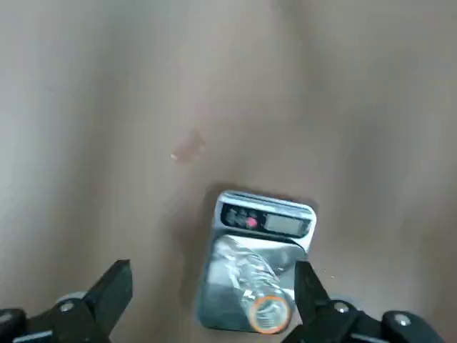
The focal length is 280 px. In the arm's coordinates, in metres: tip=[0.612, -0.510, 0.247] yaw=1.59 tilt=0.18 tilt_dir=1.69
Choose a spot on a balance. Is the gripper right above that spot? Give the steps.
Balance: at (262, 234)
Going straight down, the gripper lands at: (196, 192)
Error right in the picture ≈ 0.093 m
Error up in the picture ≈ -0.060 m
Picture right, in the arm's axes = (cos(yaw), sin(yaw)) = (cos(1.59), sin(1.59)) = (-0.019, 1.000)
Picture up, in the arm's axes = (-sin(yaw), cos(yaw)) = (-1.000, -0.019)
Move = error right × picture right + error up × picture up = 0.093 × (-0.019, 1.000) + (-0.060) × (-1.000, -0.019) = (0.058, 0.094) m
New position = tip + move = (0.612, -0.510) + (0.058, 0.094) = (0.670, -0.416) m
Distance to move = √(0.058² + 0.094²) = 0.110 m
Lined up (within 0.02 m)? 0.110 ≥ 0.02, so no
